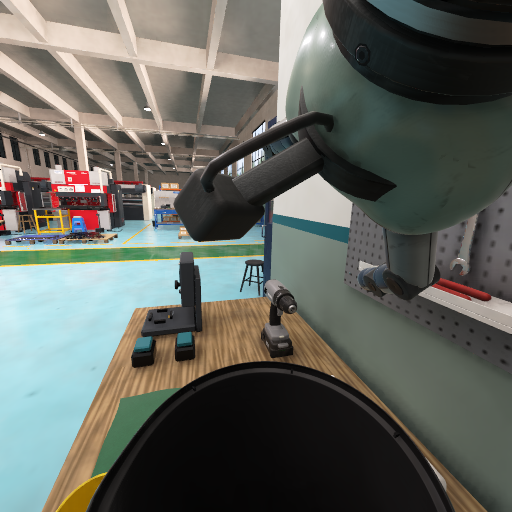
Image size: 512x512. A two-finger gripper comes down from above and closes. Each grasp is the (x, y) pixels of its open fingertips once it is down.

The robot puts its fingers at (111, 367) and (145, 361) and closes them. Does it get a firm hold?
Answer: No

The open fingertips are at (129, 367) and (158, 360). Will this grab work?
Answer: No

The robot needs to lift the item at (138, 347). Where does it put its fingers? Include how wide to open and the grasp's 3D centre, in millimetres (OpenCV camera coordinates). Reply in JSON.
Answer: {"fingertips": [[130, 354], [160, 349]], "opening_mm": 84, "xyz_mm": [-334, 291, 744]}

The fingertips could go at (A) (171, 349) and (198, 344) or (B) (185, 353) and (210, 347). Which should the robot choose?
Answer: A

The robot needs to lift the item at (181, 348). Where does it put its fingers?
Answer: [[172, 348], [198, 345]]

